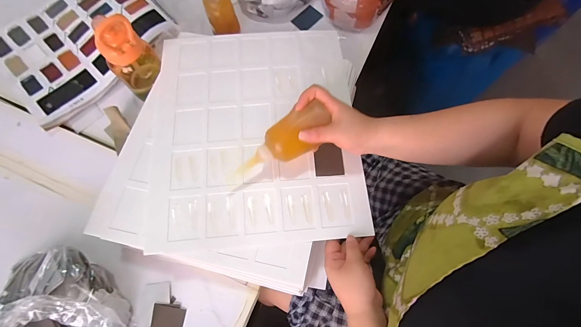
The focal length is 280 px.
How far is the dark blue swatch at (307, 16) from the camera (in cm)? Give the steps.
Endpoints: (297, 28), (317, 9)
True span ≈ 6.6 cm
Span in the image = √((317 − 297)² + (28 − 9)²) = 28 px
Distance from the camera = focal length × true span / span in the image = 280 × 6.6 / 28 = 66.0 cm
